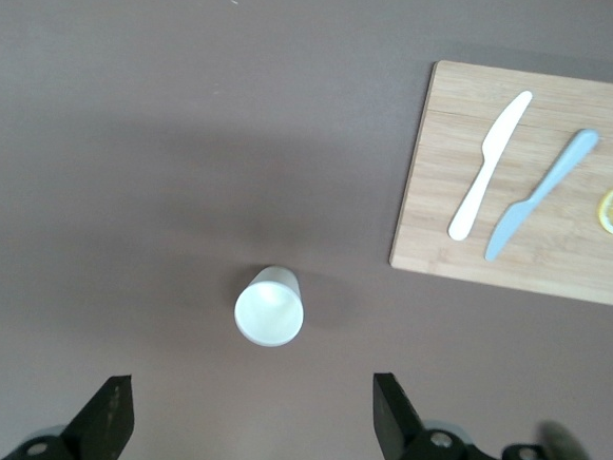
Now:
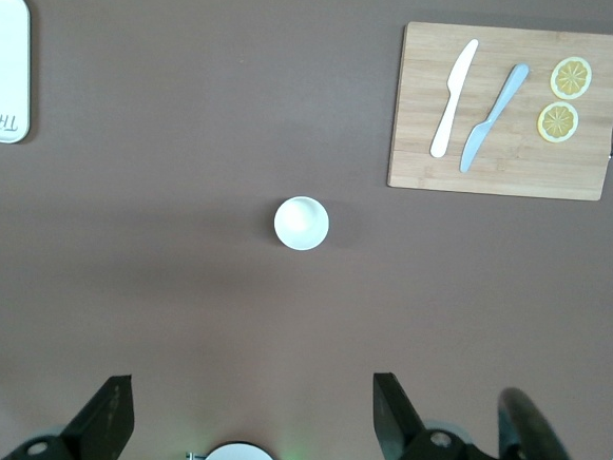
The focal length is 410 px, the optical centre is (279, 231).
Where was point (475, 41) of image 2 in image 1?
[528, 94]
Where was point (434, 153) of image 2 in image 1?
[453, 233]
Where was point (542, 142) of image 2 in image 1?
[601, 233]
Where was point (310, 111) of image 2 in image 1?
[299, 163]
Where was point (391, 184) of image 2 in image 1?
[394, 264]
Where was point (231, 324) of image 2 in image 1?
[189, 396]
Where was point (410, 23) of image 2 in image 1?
[441, 62]
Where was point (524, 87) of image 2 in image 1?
[588, 159]
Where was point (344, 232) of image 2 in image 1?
[329, 312]
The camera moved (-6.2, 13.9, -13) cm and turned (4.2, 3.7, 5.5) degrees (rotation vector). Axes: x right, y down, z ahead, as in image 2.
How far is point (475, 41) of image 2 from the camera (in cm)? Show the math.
In image 1: (528, 94)
Lens distortion: small
Without the rotation = (528, 94) rotated by (-4.2, -3.7, -5.5) degrees = (476, 110)
Shift in y = 110 − 41 = 69 px
Pixels from centre = 110 − 231 = -121 px
Depth = (focal length × move down − pixels from centre × move ahead) ÷ shift = (410 × 13.9 − (-121) × (-13)) ÷ 69 = (5699 − 1573) ÷ 69 = 4126 ÷ 69 = 59.8 cm
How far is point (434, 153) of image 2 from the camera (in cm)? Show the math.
In image 1: (453, 233)
Lens distortion: small
Without the rotation = (453, 233) rotated by (-4.2, -3.7, -5.5) degrees = (424, 248)
Shift in y = 248 − 153 = 95 px
Pixels from centre = 248 − 231 = 17 px
Depth = (focal length × move down − pixels from centre × move ahead) ÷ shift = (410 × 13.9 − 17 × (-13)) ÷ 95 = (5699 − (-221)) ÷ 95 = 5920 ÷ 95 = 62.3 cm
